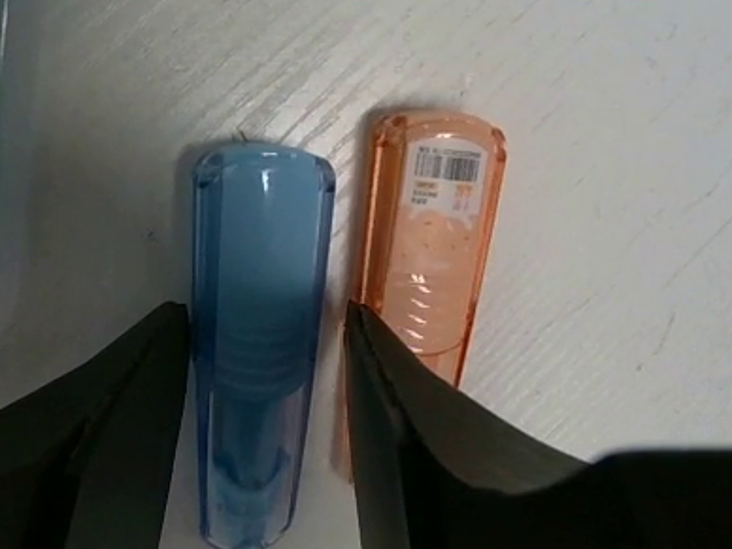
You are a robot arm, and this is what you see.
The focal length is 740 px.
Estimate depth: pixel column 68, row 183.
Roughly 13.4 centimetres

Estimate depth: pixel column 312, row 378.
Roughly 15.2 centimetres

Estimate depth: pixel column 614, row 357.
Roughly 18.6 centimetres

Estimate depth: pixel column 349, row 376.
Roughly 13.7 centimetres

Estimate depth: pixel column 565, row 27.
Roughly 16.2 centimetres

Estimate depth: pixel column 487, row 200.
Roughly 15.3 centimetres

